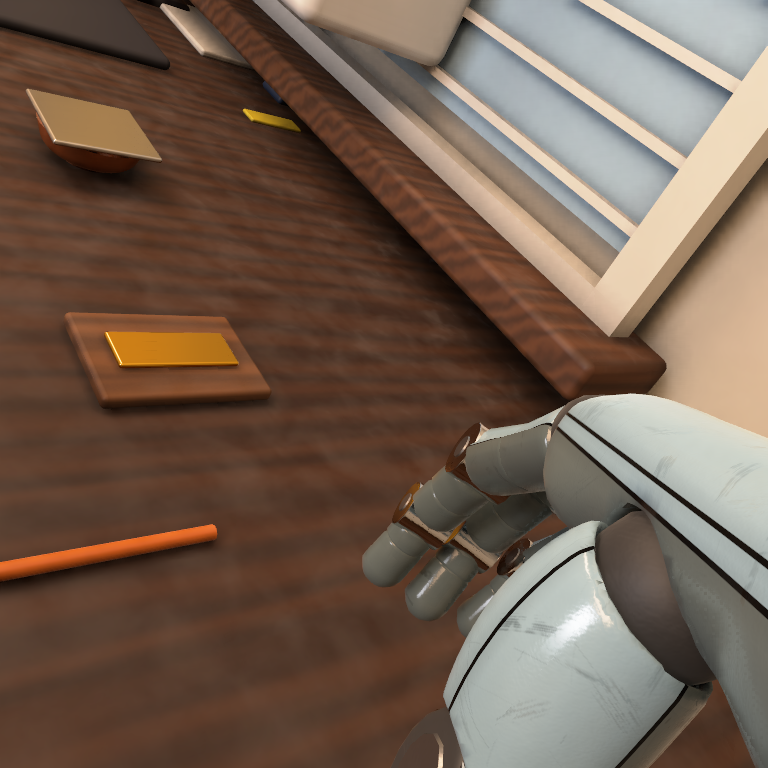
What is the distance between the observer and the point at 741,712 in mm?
74

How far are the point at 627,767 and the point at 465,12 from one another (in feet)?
3.368

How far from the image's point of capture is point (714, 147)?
72.1 centimetres

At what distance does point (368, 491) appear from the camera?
0.578 meters

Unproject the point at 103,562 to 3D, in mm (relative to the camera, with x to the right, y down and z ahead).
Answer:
(-162, 103, 426)

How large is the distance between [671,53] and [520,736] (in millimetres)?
818

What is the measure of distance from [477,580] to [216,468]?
0.693 feet

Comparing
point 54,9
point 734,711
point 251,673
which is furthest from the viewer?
point 54,9

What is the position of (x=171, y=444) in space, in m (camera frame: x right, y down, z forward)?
(-0.151, 0.043, 0.522)

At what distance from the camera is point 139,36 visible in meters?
1.123

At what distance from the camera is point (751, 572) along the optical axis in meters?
0.078

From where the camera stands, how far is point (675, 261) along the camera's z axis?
77.3 cm

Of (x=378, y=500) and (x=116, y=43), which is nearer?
(x=378, y=500)

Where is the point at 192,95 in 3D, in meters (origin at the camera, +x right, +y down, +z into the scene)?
(-0.281, -0.424, 1.081)

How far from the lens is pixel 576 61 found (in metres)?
0.864

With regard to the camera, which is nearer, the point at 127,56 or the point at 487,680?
the point at 487,680

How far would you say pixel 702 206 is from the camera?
732mm

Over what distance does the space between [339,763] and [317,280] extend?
0.525m

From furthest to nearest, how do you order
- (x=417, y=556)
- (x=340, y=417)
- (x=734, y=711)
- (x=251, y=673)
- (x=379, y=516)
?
(x=340, y=417), (x=379, y=516), (x=251, y=673), (x=417, y=556), (x=734, y=711)

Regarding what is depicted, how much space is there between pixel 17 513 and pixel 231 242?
43.2 cm

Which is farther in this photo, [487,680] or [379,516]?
[379,516]

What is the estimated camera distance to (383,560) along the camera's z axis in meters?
0.234

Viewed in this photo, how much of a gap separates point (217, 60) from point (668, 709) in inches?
53.17
